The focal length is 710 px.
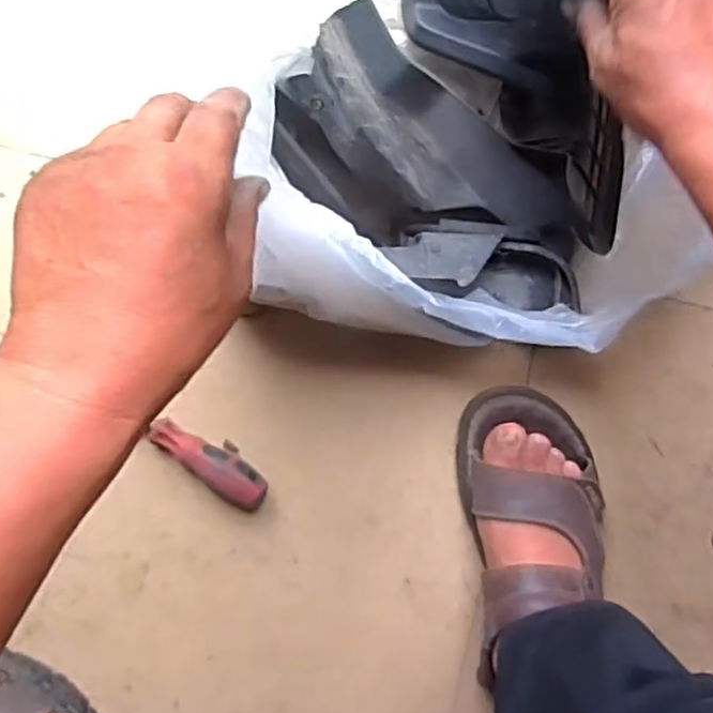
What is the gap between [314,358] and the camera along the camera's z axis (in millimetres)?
612

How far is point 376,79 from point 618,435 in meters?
0.37

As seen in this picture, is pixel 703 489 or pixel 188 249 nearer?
pixel 188 249

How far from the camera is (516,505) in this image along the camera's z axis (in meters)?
0.59

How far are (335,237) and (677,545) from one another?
0.44m

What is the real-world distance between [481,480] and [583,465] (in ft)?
0.29

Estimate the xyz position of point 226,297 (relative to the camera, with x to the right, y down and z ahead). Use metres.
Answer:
(-0.052, -0.026, 0.300)

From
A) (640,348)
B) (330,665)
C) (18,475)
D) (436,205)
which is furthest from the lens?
(330,665)

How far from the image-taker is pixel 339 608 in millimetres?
656

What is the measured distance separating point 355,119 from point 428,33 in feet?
0.44

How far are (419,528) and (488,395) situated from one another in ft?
0.44

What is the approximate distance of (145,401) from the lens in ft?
0.92

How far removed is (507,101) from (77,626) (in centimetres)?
58.4

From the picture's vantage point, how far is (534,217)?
554 millimetres

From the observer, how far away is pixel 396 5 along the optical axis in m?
0.58

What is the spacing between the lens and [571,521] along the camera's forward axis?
0.58 metres

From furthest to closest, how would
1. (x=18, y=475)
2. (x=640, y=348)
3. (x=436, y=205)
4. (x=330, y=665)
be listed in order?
(x=330, y=665)
(x=640, y=348)
(x=436, y=205)
(x=18, y=475)

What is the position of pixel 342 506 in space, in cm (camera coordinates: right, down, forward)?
(-0.9, 12.8, 63.8)

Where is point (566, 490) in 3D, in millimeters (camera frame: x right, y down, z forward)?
(175, 108, 578)

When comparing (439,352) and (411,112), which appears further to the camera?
(439,352)

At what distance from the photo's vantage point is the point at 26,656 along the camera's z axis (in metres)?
0.67

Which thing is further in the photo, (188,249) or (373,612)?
(373,612)

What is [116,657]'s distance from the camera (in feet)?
2.19
